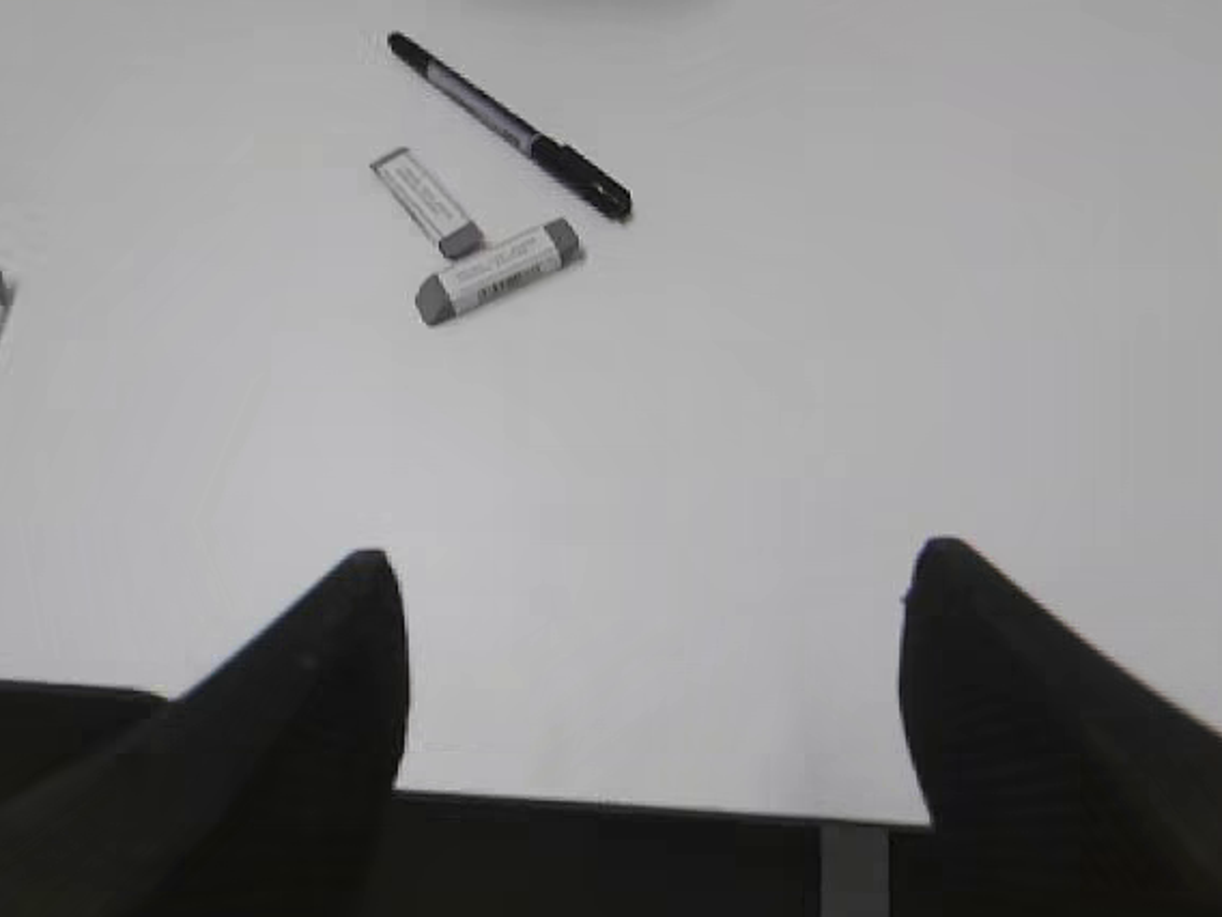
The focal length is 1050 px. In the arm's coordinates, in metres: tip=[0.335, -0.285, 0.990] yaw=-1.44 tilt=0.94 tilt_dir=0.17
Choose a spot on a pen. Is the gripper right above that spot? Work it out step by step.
Pen: pixel (545, 151)
Spot straight below the gripper: (688, 858)
Offset right in the picture ≈ -0.050 m
Offset up in the picture ≈ 0.259 m
Picture right, in the arm's axes = (cos(yaw), sin(yaw)) = (cos(-1.44), sin(-1.44)) = (0.130, -0.991)
Picture up, in the arm's axes = (-sin(yaw), cos(yaw)) = (0.991, 0.130)
Move = offset right × picture right + offset up × picture up = -0.050 × (0.130, -0.991) + 0.259 × (0.991, 0.130) = (0.250, 0.083) m
Goal = tip + move = (0.335, -0.285) + (0.250, 0.083) = (0.585, -0.202) m
Distance to move = √(0.250² + 0.083²) = 0.263 m
Lined up (within 0.02 m)? 0.263 ≥ 0.02, so no
